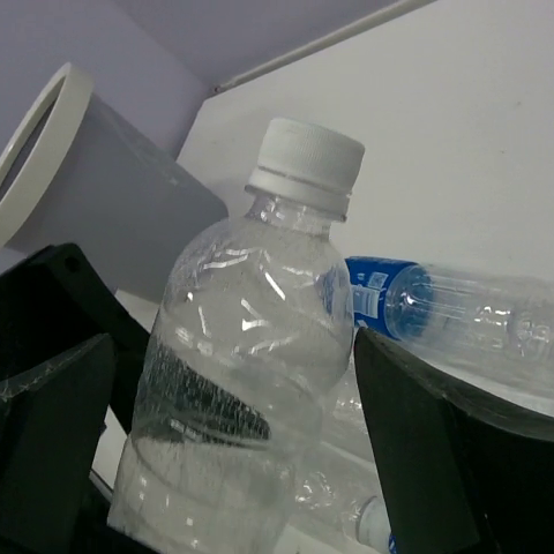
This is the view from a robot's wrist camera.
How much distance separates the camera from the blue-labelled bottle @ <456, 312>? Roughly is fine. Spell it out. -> three hundred fifty-eight millimetres
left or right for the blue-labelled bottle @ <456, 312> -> right
